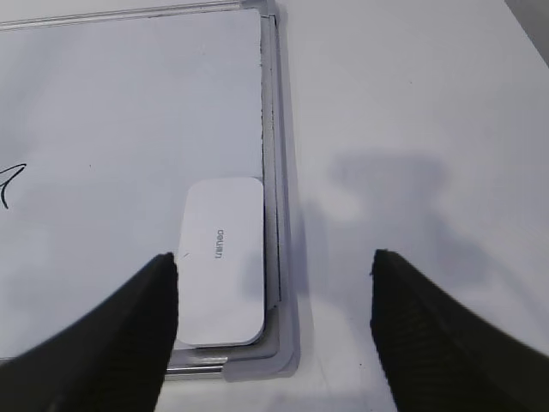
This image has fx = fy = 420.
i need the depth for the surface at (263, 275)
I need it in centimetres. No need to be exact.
29 cm
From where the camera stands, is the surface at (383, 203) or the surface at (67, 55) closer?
the surface at (383, 203)
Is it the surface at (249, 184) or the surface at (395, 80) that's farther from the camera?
the surface at (395, 80)
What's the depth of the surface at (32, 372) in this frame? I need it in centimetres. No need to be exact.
7 cm
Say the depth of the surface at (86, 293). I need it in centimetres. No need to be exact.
32 cm
